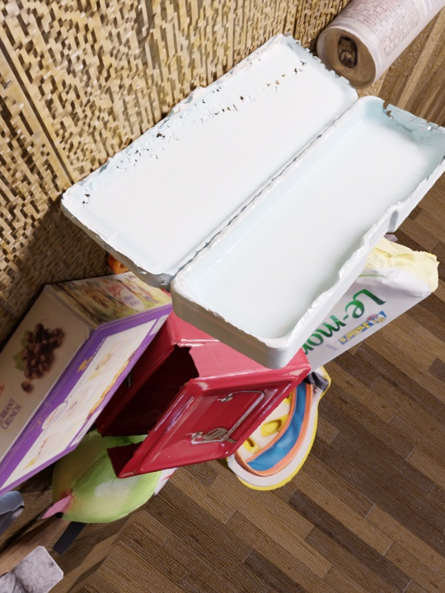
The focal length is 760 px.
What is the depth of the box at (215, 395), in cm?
62.5
